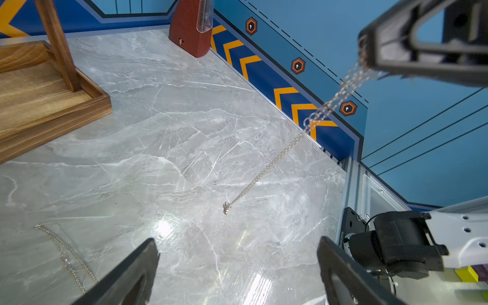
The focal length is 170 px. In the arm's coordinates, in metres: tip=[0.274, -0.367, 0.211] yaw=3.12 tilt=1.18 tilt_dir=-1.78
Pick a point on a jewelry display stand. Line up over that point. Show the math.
Jewelry display stand: at (51, 100)
Going straight down, the gripper lands at: (181, 275)
Offset right in the image ~ -0.255 m
Offset up in the image ~ 0.217 m
Image right, in the arm's axes = (cos(yaw), sin(yaw)) = (cos(3.12), sin(3.12)) = (-1.000, 0.022)
Image up, in the arm's axes = (-sin(yaw), cos(yaw)) = (-0.022, -1.000)
Move = offset right * image right + offset up * image up = -0.255 * (-1.000, 0.022) + 0.217 * (-0.022, -1.000) = (0.250, -0.223) m
Goal = tip + move = (0.274, -0.367) + (0.250, -0.223) = (0.524, -0.590) m
Length of the move = sqrt(0.250**2 + (-0.223)**2) = 0.335 m
Lined up already (within 0.02 m)? 0.335 >= 0.02, so no
